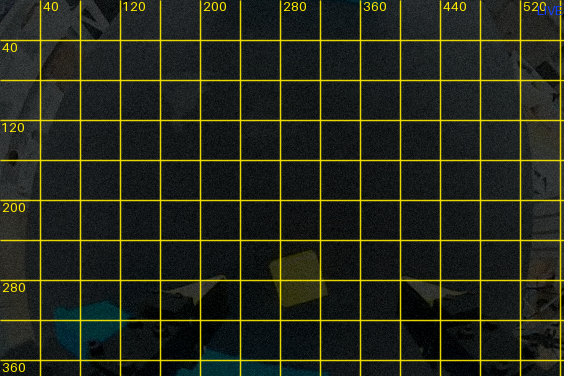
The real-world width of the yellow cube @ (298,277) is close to three centimetres.
